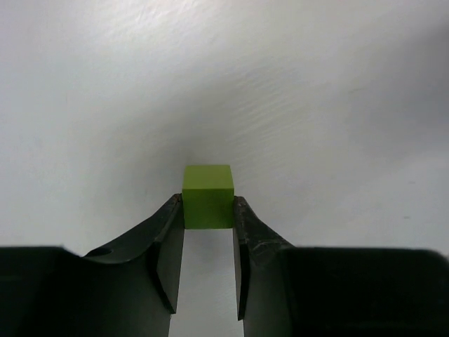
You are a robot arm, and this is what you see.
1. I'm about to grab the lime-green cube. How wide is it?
Looks like 2.4 cm.
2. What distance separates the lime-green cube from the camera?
Looks like 13.3 cm.
